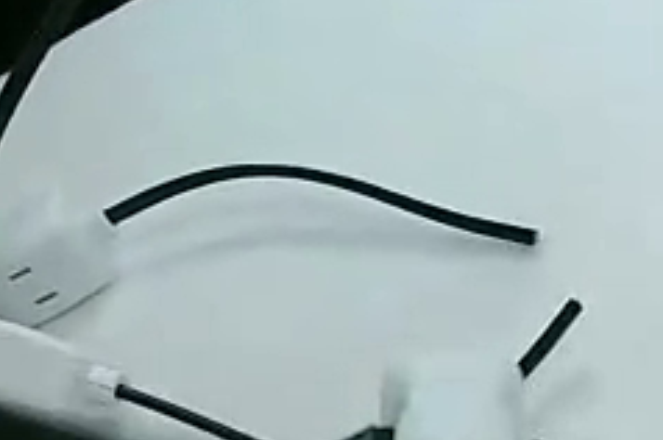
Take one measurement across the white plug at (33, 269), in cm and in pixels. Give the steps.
Actual span: about 2.6 cm
Opposite edges: (1, 239), (73, 306)
Span in pixels = sqrt((73 - 1)^2 + (306 - 239)^2) = 98 px
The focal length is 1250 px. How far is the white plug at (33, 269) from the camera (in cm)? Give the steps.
Depth = focal length * actual span / span in pixels = 1250 * 2.6 / 98 = 33.2 cm
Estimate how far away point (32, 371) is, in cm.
29.5
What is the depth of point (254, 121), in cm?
37.5
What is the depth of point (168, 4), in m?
0.424
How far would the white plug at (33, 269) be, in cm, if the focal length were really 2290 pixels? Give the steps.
Depth = focal length * actual span / span in pixels = 2290 * 2.6 / 98 = 60.8 cm
